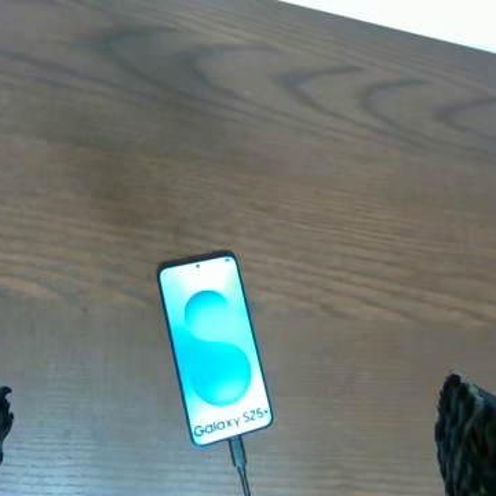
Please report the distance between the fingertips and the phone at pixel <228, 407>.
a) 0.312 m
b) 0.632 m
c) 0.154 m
a) 0.312 m
